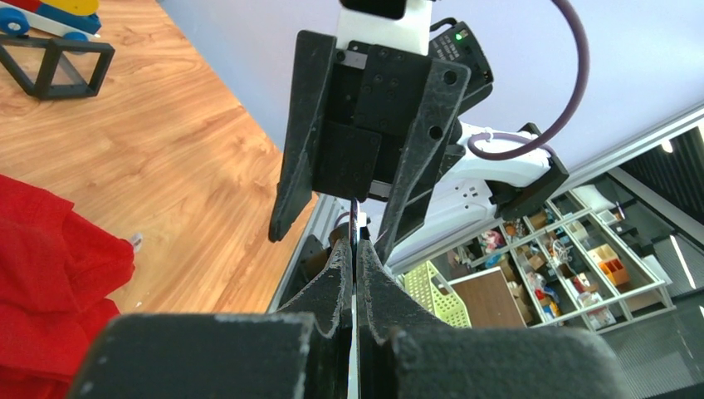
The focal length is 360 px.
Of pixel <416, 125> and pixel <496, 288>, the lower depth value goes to pixel <416, 125>.
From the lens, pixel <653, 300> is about 398 centimetres away.
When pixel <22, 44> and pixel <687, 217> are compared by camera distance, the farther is pixel <687, 217>.
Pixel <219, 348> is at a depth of 3 centimetres.
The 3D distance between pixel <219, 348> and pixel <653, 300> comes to 527 centimetres.
